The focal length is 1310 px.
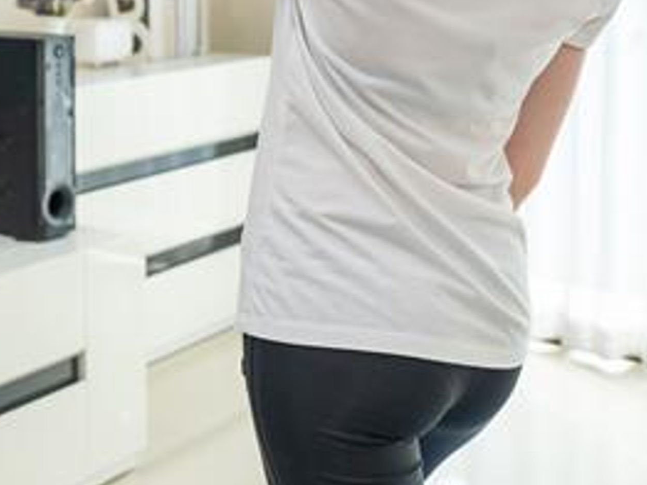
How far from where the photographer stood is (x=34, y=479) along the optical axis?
274cm

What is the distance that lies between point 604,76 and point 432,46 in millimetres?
2928

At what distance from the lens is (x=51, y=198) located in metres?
2.86

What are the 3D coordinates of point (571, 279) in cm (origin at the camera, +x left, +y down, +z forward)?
(-73, 10, 416)

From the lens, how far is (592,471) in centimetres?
332

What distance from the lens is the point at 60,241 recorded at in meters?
2.88

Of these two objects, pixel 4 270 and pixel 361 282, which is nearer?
pixel 361 282

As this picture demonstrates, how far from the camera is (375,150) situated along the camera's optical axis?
47.5 inches

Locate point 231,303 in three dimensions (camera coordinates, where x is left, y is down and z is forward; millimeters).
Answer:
(301, 197, 4287)

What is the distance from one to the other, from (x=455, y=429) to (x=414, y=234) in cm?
23

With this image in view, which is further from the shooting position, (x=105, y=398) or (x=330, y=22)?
(x=105, y=398)

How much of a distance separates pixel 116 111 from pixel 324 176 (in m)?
2.48

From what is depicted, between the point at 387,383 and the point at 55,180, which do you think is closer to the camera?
the point at 387,383

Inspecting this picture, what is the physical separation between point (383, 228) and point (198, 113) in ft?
9.25

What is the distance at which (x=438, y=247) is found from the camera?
4.06 ft

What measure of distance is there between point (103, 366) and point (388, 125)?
6.02 ft

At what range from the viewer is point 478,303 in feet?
4.13

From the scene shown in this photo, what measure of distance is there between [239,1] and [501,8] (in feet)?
11.4

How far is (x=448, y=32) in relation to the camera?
1.19 meters

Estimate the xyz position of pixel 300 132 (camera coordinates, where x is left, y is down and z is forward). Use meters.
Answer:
(0.02, -0.10, 1.23)

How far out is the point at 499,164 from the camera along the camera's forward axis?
1.37 m
